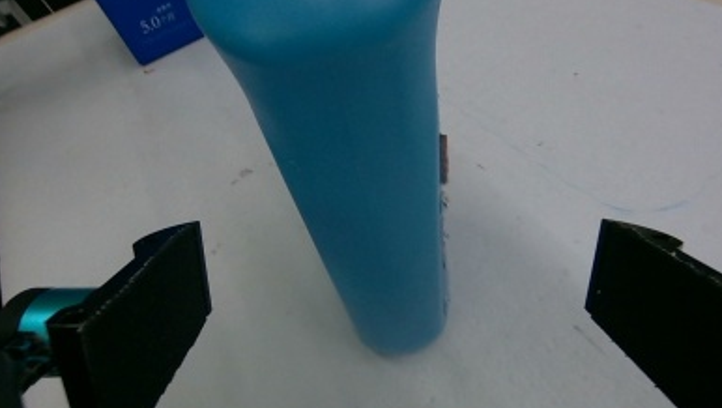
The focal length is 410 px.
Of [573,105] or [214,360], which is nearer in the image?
[214,360]

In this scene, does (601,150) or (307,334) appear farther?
(601,150)

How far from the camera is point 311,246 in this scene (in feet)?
0.744

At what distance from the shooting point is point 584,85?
26.8 cm

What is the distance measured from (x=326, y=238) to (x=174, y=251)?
0.141ft

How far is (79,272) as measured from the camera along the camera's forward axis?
243 mm

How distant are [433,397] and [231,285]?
0.119 m

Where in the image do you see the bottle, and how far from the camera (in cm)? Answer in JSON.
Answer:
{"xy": [350, 156], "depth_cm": 8.8}

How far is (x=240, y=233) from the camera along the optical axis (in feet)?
0.790

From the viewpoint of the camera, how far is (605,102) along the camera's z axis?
25.7cm

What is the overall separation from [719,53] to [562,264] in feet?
0.643

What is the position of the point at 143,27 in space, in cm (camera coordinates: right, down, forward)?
(-19.3, -15.7, 35.7)

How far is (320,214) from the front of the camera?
0.106 meters

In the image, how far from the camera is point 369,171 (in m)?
0.092

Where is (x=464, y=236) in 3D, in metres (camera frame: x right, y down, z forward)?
(0.054, 0.017, 0.214)

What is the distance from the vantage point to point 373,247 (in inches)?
4.50

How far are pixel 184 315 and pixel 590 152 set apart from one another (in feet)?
0.759

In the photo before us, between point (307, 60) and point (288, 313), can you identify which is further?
point (288, 313)
